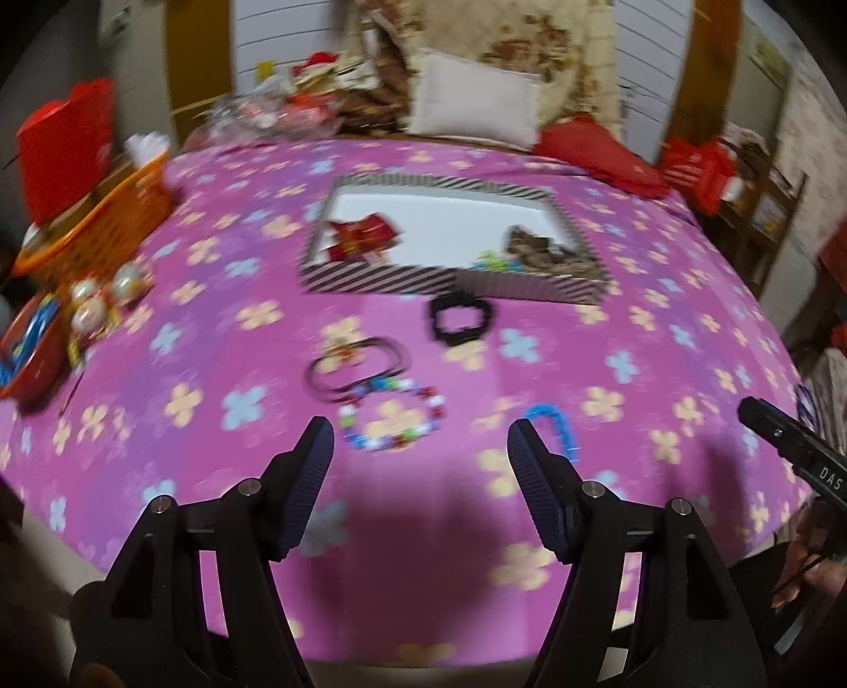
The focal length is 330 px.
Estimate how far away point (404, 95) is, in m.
0.78
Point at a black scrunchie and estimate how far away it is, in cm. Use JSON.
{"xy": [454, 299], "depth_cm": 30.9}
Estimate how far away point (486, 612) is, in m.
0.15
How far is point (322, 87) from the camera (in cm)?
77.3
